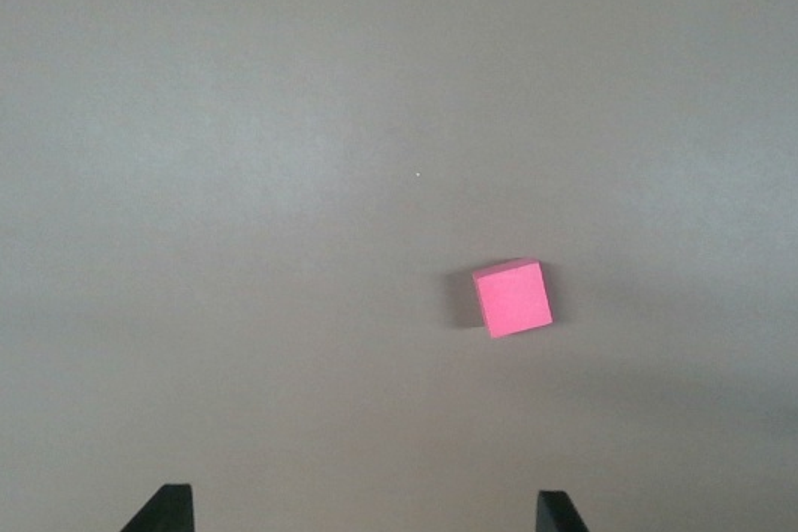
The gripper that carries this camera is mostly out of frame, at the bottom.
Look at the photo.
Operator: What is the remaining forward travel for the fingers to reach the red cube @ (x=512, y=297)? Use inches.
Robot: 15.2 inches.
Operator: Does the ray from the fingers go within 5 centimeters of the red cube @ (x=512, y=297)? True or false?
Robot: False.
